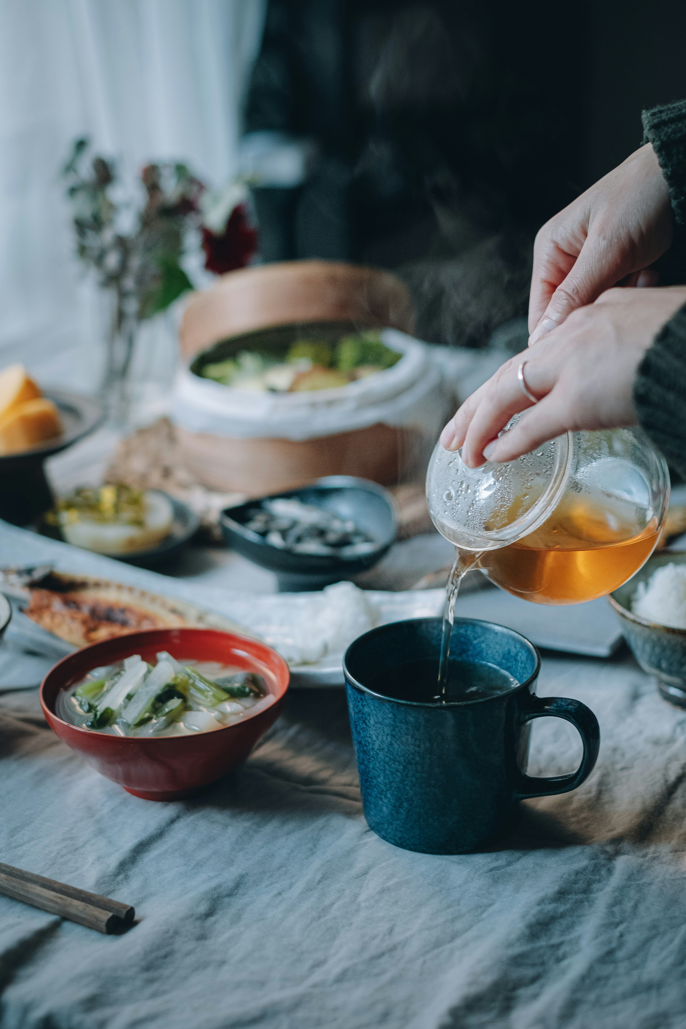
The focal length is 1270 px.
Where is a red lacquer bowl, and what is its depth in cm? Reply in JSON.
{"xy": [168, 752], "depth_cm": 57.4}
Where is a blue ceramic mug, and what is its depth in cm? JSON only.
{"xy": [450, 740], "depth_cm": 54.2}
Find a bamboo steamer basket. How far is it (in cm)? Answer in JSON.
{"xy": [297, 310], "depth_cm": 123.1}
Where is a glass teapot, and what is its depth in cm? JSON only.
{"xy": [556, 513], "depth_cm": 57.9}
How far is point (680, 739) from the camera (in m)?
0.648
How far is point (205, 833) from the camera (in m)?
0.587
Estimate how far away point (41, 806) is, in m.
0.606
